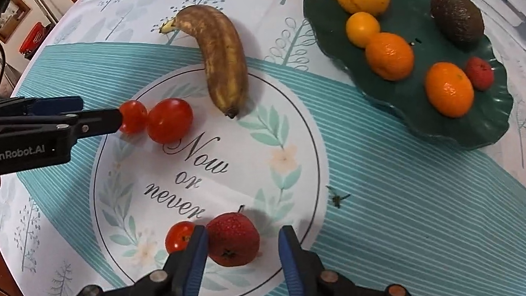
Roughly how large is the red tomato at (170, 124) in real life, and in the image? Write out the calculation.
True span ≈ 3.4 cm
Endpoints: (170, 98), (170, 143)
Span in pixels = 143 - 98 = 45 px
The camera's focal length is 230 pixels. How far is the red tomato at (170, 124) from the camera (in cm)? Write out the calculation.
Depth = focal length * true span / span in pixels = 230 * 3.4 / 45 = 17.4 cm
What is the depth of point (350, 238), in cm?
13.8
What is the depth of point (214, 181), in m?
0.165
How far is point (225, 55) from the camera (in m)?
0.156
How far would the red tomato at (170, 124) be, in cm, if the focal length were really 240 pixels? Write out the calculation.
Depth = focal length * true span / span in pixels = 240 * 3.4 / 45 = 18.1 cm
